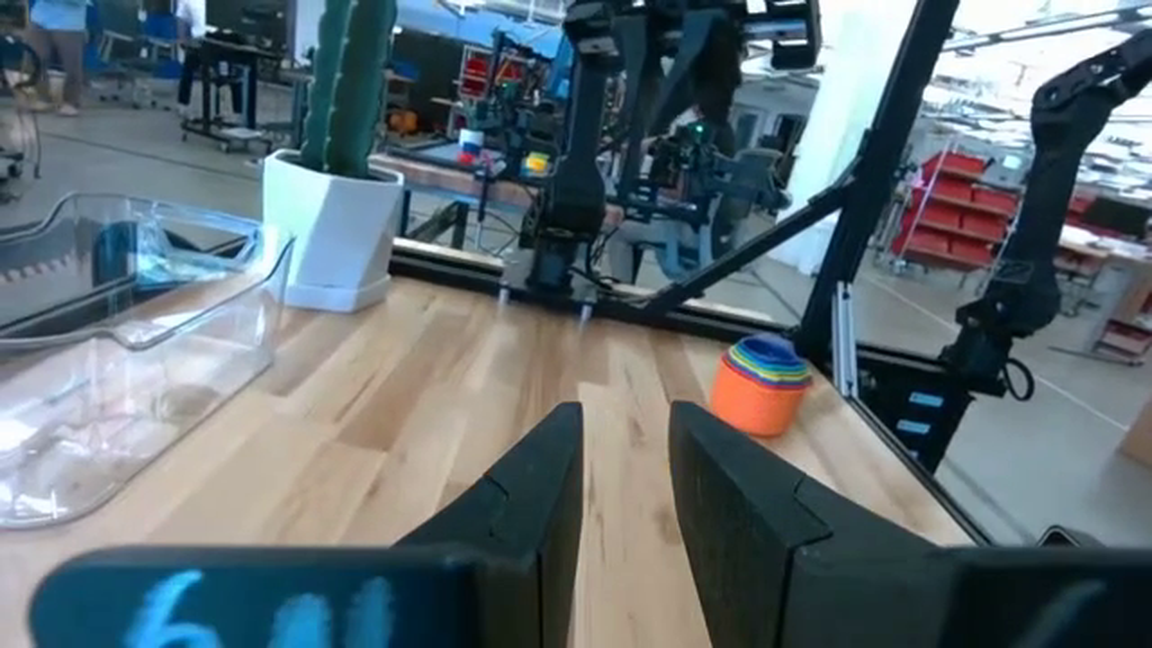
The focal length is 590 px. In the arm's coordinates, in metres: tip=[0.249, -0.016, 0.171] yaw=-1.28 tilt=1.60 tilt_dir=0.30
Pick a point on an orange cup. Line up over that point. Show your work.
Orange cup: pixel (758, 407)
Going straight down, the gripper lands: below the picture
Gap right in the picture ≈ 0.183 m
Gap up in the picture ≈ 0.382 m
Picture right, in the arm's axes = (cos(yaw), sin(yaw)) = (cos(-1.28), sin(-1.28)) = (0.287, -0.958)
Picture up, in the arm's axes = (-sin(yaw), cos(yaw)) = (0.958, 0.287)
Move = gap right · picture right + gap up · picture up = 0.183 · (0.287, -0.958) + 0.382 · (0.958, 0.287) = (0.418, -0.066) m
Target = tip + move = (0.249, -0.016) + (0.418, -0.066) = (0.667, -0.082) m
Distance to move = √(0.418² + (-0.066)²) = 0.423 m
Already lined up (within 0.02 m)? 0.423 ≥ 0.02, so no
